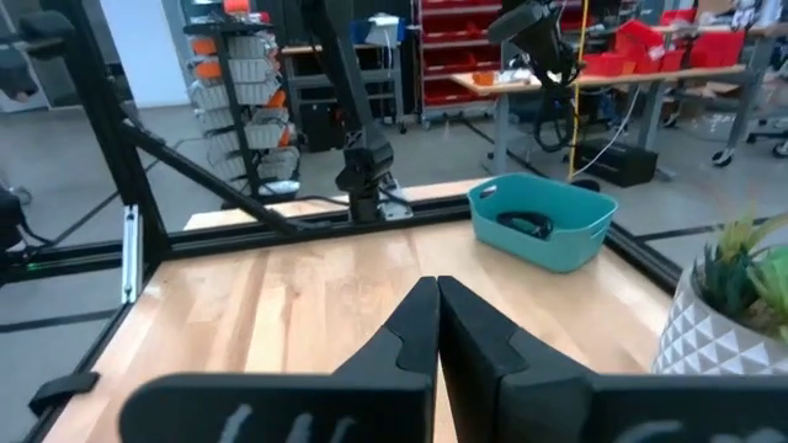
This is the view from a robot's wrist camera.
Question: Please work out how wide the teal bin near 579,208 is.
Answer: around 7.9 in

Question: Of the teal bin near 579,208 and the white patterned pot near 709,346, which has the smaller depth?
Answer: the white patterned pot

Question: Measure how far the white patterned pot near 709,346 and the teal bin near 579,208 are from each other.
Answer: around 13.7 in

